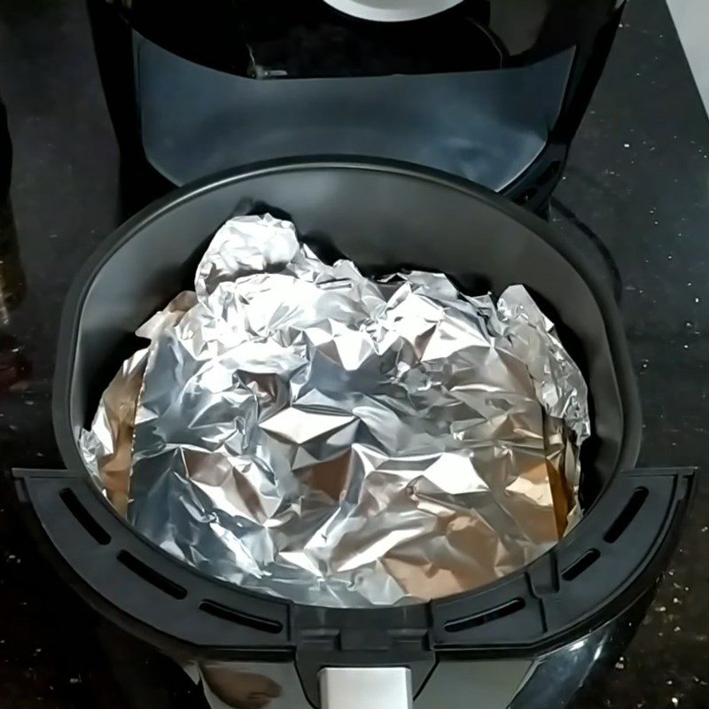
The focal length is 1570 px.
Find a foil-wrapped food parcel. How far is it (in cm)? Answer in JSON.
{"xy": [342, 427], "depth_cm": 63.7}
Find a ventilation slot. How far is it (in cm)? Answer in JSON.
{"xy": [240, 618], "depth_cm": 49.7}
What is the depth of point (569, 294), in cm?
61.4
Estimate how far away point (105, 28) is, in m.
0.607
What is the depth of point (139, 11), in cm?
59.1
